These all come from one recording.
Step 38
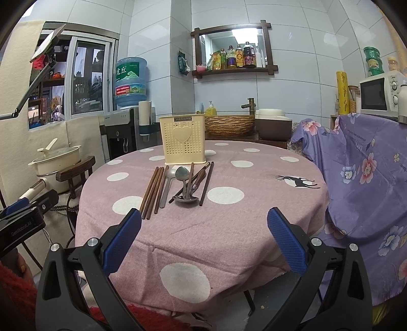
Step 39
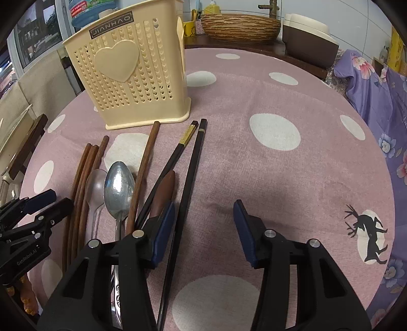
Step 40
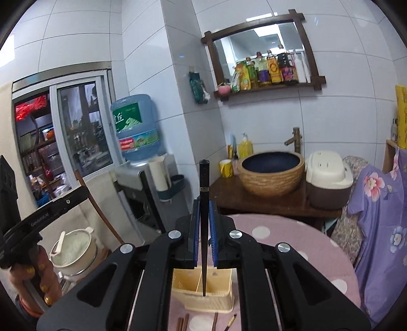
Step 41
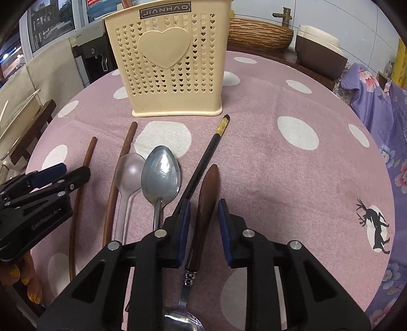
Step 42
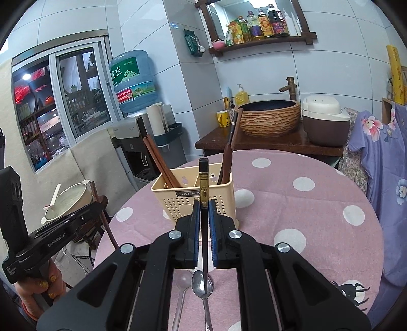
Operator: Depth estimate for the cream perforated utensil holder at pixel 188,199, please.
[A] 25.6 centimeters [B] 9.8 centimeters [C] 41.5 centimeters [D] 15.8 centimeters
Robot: [A]
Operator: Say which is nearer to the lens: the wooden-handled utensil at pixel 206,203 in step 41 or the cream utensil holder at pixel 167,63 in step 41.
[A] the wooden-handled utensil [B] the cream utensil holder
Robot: [A]
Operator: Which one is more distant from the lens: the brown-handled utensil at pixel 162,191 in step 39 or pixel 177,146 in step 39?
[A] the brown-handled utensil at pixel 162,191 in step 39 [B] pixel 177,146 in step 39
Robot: [B]
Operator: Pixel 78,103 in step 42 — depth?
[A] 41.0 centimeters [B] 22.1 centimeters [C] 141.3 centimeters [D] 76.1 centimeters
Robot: [D]
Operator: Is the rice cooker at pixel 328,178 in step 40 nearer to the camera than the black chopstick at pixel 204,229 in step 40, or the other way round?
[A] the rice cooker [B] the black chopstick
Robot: [B]
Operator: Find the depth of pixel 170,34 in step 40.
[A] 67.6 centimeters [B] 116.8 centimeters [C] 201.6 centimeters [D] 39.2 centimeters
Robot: [A]
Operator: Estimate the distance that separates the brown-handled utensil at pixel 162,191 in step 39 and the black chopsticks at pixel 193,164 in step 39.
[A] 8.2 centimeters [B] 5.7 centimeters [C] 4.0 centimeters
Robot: [C]
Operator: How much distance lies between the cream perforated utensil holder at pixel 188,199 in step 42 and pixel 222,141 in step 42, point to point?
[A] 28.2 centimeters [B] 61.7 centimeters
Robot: [B]
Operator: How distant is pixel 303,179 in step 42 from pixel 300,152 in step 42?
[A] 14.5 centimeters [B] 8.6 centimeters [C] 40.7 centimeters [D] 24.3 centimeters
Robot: [D]
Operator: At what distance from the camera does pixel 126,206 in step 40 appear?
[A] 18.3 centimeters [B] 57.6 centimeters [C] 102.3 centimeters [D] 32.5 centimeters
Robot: [C]
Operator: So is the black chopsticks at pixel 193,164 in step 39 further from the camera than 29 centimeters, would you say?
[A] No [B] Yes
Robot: [A]
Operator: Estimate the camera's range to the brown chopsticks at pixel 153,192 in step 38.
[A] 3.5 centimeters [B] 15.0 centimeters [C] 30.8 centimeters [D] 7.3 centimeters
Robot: [C]
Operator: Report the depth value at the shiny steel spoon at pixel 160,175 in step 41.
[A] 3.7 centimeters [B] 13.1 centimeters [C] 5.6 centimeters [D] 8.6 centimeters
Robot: [B]
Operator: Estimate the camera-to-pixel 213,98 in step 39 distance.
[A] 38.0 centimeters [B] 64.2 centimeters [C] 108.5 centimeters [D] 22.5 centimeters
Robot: [D]
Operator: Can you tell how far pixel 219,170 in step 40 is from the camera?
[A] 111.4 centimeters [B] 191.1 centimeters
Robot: [A]
